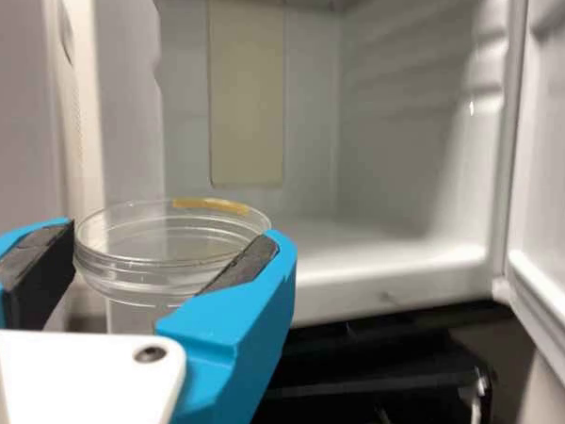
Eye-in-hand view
> Checking: how far is the spot at pixel (542, 171) from my camera right now? Give it in cm.
~31.1 centimetres
> Along the camera's depth axis, how much farther is the spot at pixel (166, 43) than the spot at pixel (379, 304)? Give it in cm.
~17.1 centimetres
> From the camera, how far is the spot at pixel (472, 8)? Give it in cm.
~35.3 centimetres
> Estimate the camera's range to the spot at pixel (440, 81). Give it in cm.
~39.3 centimetres
> The spot at pixel (172, 192) or the spot at pixel (421, 6), which one's closer?
The spot at pixel (421, 6)
> Say how far the spot at pixel (166, 43) is from the spot at pixel (440, 81). Give it in cm.
~30.4 centimetres
